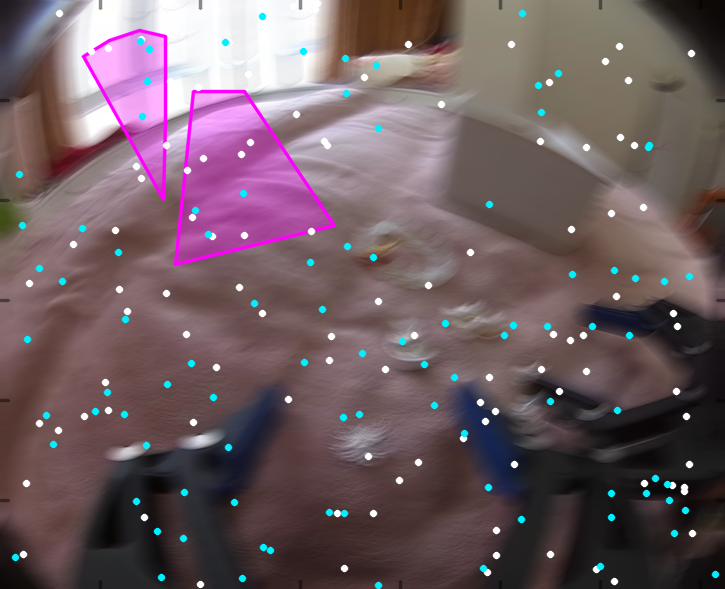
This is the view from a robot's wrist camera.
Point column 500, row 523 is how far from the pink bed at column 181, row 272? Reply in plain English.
The pink bed at column 181, row 272 and point column 500, row 523 sit about 23.4 cm from each other.
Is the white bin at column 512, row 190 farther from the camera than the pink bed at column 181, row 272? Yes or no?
yes
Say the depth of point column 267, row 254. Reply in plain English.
Looking through the camera, point column 267, row 254 is about 17.3 cm away.
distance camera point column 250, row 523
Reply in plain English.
The range from the camera to point column 250, row 523 is 8.3 cm.
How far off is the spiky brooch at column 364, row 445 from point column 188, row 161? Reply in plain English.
The real-world distance between point column 188, row 161 and the spiky brooch at column 364, row 445 is approximately 34.8 cm.
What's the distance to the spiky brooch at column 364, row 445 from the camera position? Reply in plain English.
The distance between the camera and the spiky brooch at column 364, row 445 comes out to 11.1 cm.
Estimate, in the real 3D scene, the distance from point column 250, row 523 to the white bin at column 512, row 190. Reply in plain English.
Going straight from point column 250, row 523 to the white bin at column 512, row 190 covers 29.5 cm.
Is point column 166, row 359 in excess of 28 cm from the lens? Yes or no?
no
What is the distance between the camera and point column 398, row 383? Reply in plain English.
Point column 398, row 383 appears at a camera distance of 13.4 cm.
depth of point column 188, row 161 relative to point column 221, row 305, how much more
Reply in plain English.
Along the viewing axis, point column 188, row 161 lies beyond point column 221, row 305 by 10.4 cm.
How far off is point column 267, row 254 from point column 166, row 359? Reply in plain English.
The direct distance between point column 166, row 359 and point column 267, row 254 works out to 9.3 cm.
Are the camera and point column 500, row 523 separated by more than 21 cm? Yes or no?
no
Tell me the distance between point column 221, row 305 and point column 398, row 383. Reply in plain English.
Taking depth into account, point column 221, row 305 and point column 398, row 383 are 10.7 cm apart.
